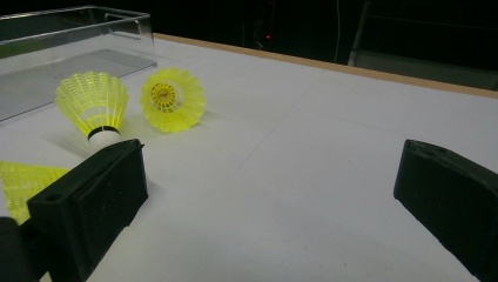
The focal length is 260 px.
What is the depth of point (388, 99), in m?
0.335
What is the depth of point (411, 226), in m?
0.175
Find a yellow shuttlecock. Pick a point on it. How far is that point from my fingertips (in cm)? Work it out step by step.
Where the fingertips would meet: pixel (268, 155), depth ~ 11.2 cm
Yellow shuttlecock: pixel (173, 98), depth ~ 26.6 cm
Forward = object depth - fingertip depth = 26.6 - 11.2 = 15.4 cm
Right of the fingertips ~ -8.7 cm
Down from the fingertips ~ -5.1 cm
Total distance = sqrt(forward**2 + right**2 + down**2) = sqrt(15.4**2 + (-8.7)**2 + (-5.1)**2) = 18.4 cm
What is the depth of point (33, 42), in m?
0.265
